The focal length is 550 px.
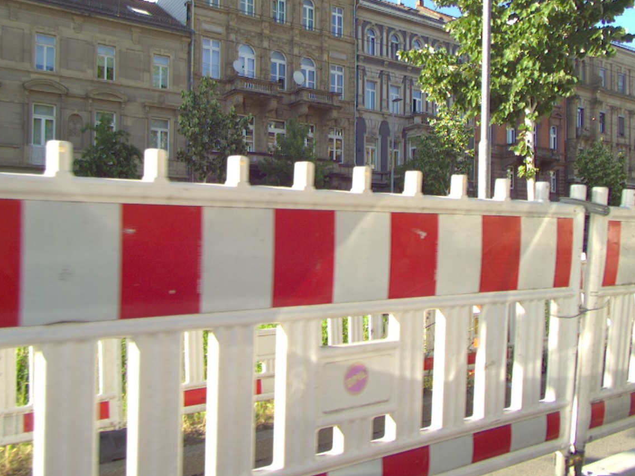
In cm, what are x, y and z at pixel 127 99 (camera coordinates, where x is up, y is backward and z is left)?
(707, -2812, 1006)

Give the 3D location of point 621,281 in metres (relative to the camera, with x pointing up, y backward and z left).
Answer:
(-0.17, -2.42, -1.24)

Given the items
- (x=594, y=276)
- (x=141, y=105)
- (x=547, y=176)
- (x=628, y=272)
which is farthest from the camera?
(x=547, y=176)

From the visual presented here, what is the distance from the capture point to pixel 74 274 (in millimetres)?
11676

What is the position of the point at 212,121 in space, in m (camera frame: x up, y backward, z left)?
(3.24, -15.67, 3.04)

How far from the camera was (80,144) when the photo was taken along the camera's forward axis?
2671 cm

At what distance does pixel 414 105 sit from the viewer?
41147 mm

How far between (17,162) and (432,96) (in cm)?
2306

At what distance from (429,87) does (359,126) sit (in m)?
30.8

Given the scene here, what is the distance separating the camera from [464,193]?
36.2 meters

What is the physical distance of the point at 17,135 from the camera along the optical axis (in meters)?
25.0

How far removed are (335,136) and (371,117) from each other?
2.72 metres

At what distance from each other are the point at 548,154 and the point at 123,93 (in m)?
35.5

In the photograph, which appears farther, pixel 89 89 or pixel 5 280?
pixel 89 89

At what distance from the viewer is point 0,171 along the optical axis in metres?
24.5

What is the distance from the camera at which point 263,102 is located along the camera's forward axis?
32.5 metres

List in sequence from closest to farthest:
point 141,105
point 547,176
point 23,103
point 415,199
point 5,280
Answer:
1. point 5,280
2. point 23,103
3. point 141,105
4. point 415,199
5. point 547,176

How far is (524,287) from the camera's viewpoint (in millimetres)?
2143

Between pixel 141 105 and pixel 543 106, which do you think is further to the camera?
pixel 141 105

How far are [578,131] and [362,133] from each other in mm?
25411

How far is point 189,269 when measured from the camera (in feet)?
42.9

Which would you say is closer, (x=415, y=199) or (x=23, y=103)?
(x=23, y=103)

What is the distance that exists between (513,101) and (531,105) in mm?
302
